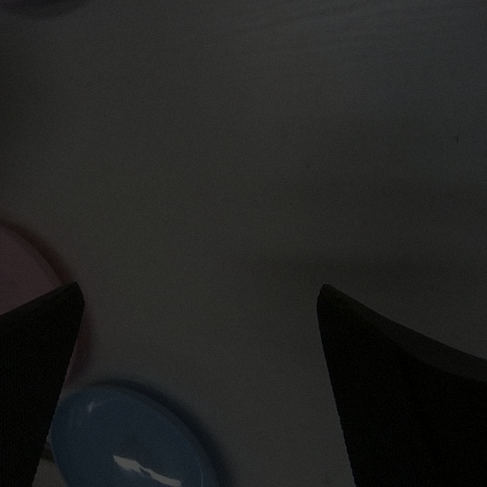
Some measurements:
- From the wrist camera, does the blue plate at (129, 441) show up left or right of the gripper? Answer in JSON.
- {"answer": "left"}
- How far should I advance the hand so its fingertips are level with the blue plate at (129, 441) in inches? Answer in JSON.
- {"answer_in": 0.8}
